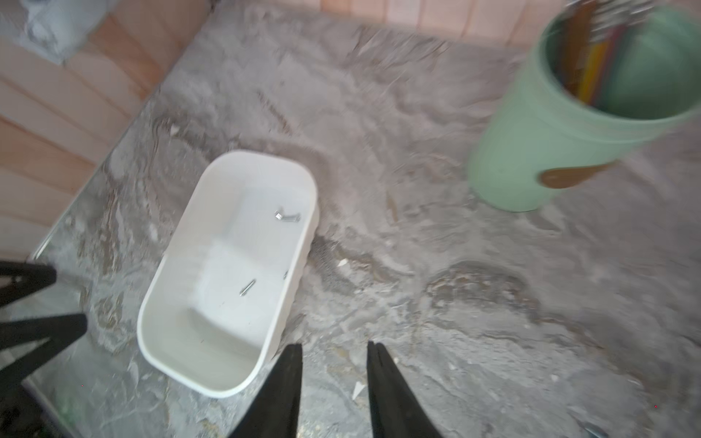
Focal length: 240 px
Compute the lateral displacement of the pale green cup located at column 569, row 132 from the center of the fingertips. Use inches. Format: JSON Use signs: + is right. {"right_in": 7.0}
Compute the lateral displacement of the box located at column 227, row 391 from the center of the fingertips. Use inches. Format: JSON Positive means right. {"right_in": -4.2}
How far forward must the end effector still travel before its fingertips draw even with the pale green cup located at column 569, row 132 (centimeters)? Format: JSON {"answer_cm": 13.5}
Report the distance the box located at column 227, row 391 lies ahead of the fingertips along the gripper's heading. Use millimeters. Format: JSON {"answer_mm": 77}
